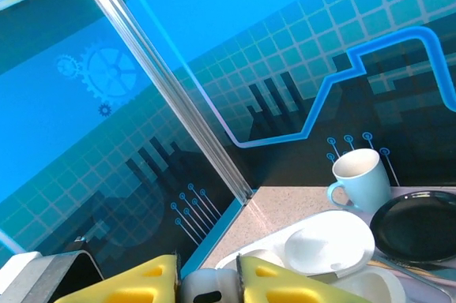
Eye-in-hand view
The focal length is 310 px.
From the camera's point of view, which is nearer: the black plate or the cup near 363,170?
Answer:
the black plate
